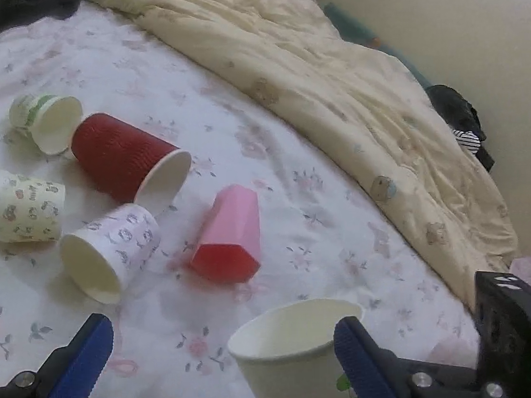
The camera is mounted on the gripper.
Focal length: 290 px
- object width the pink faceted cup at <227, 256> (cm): 5.9
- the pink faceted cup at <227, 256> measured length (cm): 10.9
